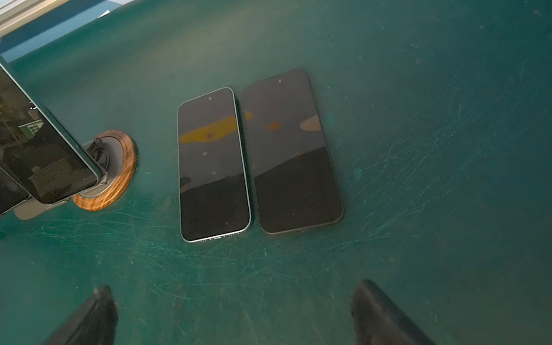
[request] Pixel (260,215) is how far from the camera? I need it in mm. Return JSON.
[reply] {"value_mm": 264}
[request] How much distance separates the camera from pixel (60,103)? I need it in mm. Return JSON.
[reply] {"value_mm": 388}
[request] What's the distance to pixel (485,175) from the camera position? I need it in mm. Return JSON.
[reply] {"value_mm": 242}
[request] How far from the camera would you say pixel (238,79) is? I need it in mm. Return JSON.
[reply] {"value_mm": 324}
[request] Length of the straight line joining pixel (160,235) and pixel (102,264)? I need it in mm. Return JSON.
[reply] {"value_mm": 71}
